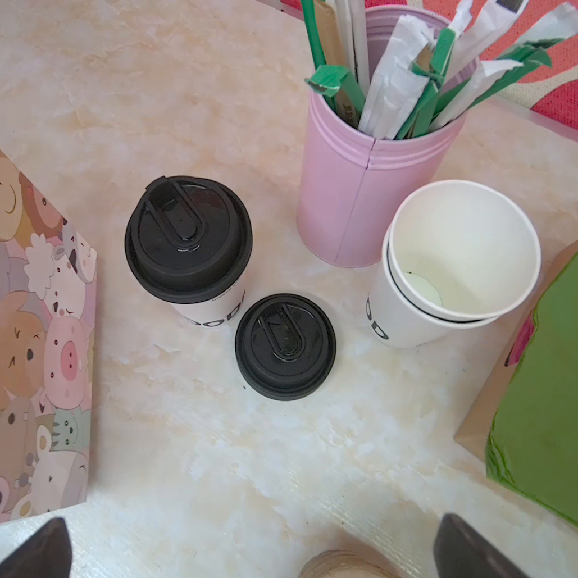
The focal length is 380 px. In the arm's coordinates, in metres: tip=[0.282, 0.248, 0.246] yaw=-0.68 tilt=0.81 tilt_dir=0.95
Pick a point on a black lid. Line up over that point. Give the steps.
Black lid: at (285, 338)
Spot straight below the gripper: (264, 485)
Error right in the image ≈ 0.020 m
Error up in the image ≈ 0.112 m
Image right, in the arm's axes = (cos(yaw), sin(yaw)) = (cos(-0.68), sin(-0.68)) = (0.778, -0.629)
Image up, in the arm's axes = (-sin(yaw), cos(yaw)) = (0.629, 0.778)
Move = error right × image right + error up × image up = 0.020 × (0.778, -0.629) + 0.112 × (0.629, 0.778) = (0.086, 0.075) m
Target = tip + move = (0.282, 0.248) + (0.086, 0.075) = (0.368, 0.323) m
Distance to move = √(0.086² + 0.075²) = 0.114 m
Lined up already (within 0.02 m)? 0.114 ≥ 0.02, so no
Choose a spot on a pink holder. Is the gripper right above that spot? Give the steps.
Pink holder: at (360, 172)
Spot straight below the gripper: (264, 485)
Error right in the image ≈ 0.067 m
Error up in the image ≈ 0.183 m
Image right, in the arm's axes = (cos(yaw), sin(yaw)) = (cos(-0.68), sin(-0.68)) = (0.778, -0.629)
Image up, in the arm's axes = (-sin(yaw), cos(yaw)) = (0.629, 0.778)
Move = error right × image right + error up × image up = 0.067 × (0.778, -0.629) + 0.183 × (0.629, 0.778) = (0.167, 0.100) m
Target = tip + move = (0.282, 0.248) + (0.167, 0.100) = (0.449, 0.348) m
Distance to move = √(0.167² + 0.100²) = 0.195 m
Lined up (within 0.02 m)? 0.195 ≥ 0.02, so no
